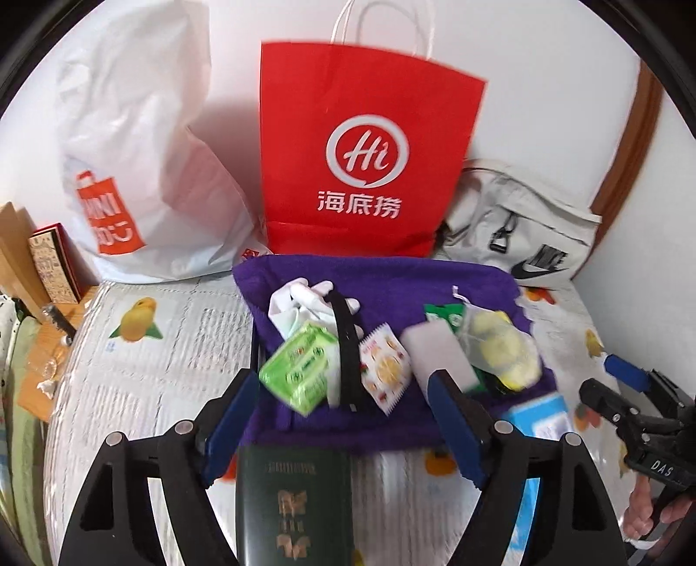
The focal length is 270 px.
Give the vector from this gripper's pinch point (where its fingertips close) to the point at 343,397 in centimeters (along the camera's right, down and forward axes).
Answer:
(0.0, 4.1, 7.4)

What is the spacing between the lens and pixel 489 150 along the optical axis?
351mm

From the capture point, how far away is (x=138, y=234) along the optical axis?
0.203 m

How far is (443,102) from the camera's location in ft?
0.656

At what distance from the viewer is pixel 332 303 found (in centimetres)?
26.8

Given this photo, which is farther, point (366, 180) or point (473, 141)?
point (473, 141)

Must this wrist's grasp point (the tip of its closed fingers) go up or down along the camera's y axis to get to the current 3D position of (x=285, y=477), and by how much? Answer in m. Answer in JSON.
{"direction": "down", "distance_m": 0.079}

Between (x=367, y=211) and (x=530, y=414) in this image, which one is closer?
(x=530, y=414)

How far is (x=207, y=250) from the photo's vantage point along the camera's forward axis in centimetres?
27.6

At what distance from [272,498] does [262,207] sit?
1.044 ft

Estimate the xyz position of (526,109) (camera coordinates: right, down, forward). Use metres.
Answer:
(0.308, -0.324, 0.279)

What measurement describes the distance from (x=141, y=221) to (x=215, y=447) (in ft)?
0.764

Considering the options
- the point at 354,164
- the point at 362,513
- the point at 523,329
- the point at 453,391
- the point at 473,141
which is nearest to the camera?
the point at 453,391

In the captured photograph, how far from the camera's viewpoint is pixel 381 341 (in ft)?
0.821

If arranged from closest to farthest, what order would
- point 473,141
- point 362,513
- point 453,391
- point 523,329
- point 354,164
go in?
point 453,391 < point 362,513 < point 354,164 < point 523,329 < point 473,141

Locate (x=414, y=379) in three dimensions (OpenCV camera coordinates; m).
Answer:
(0.073, 0.079, 0.263)

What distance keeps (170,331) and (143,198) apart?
0.501ft

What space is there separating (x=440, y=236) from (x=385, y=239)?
132 mm

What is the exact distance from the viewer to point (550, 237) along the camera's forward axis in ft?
1.034

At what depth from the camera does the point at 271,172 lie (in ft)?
0.869

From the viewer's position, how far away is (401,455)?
217 mm

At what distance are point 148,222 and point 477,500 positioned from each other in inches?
16.63

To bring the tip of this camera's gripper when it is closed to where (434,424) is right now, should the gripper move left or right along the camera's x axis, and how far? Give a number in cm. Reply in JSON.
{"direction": "right", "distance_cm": 8.0}

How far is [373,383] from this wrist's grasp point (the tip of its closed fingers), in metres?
0.108

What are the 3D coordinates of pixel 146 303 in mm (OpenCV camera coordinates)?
(-251, 2, 274)

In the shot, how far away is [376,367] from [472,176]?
283mm

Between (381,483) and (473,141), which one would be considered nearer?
(381,483)
